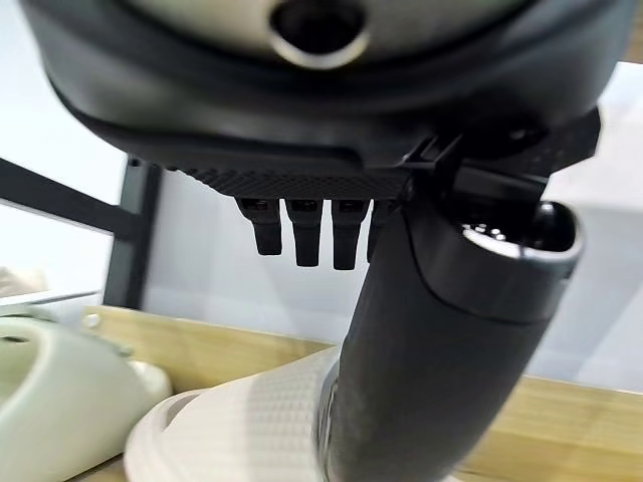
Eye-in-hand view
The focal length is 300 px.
- point (224, 98) range from camera (m): 0.05
- closer one (point (447, 51), point (345, 393)): point (447, 51)
- point (437, 365) depth (from camera) (m): 0.06
- true distance point (407, 212) to point (345, 393) (m): 0.06
